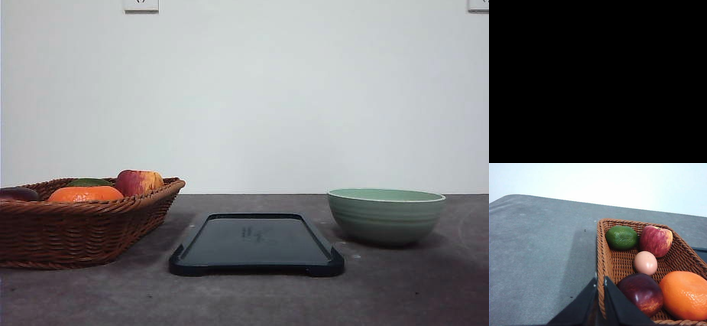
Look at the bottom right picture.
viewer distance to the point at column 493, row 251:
0.32 m.
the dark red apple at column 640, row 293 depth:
0.19 m.
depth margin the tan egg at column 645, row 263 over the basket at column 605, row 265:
0.05 m.
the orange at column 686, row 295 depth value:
0.21 m.
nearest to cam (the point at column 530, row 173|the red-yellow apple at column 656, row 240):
The red-yellow apple at column 656, row 240.
